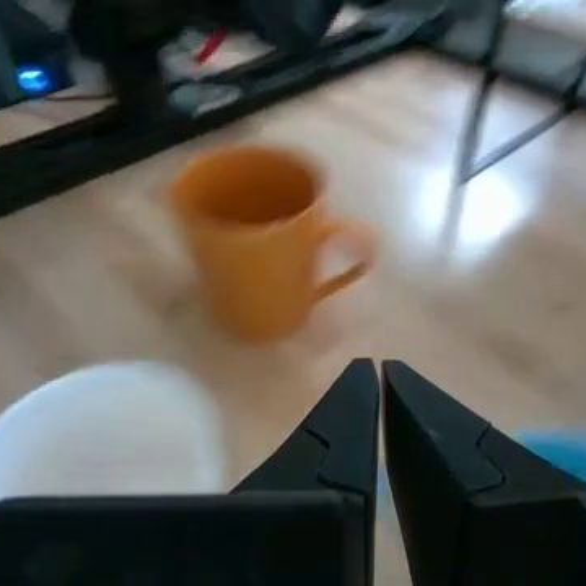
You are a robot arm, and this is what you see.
Input: The orange mug at 243,194 wider than 5 inches?
Output: no
Input: The white mug at 113,432 is staying where it is; to get the orange mug at 243,194 there, must it go farther from the camera or closer to it?
Output: closer
Input: To reach the white mug at 113,432, which vertical direction in the picture must the orange mug at 243,194 travel?
Output: down
